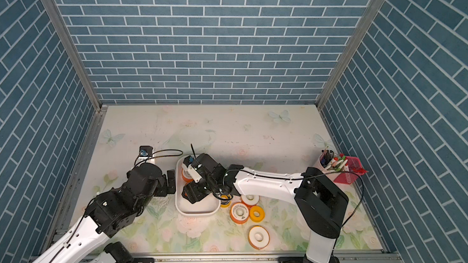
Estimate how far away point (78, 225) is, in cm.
46.9
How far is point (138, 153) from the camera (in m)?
0.62
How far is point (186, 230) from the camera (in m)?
0.84
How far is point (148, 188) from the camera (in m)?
0.54
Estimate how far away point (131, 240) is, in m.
0.82
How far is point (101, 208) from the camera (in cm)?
49.3
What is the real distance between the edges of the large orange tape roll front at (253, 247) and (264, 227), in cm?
7.6
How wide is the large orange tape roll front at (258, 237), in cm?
7.4
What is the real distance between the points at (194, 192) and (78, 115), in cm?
68.6
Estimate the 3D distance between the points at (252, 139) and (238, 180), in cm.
52.0
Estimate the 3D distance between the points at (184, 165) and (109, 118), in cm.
57.6
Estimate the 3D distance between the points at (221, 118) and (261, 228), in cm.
54.6
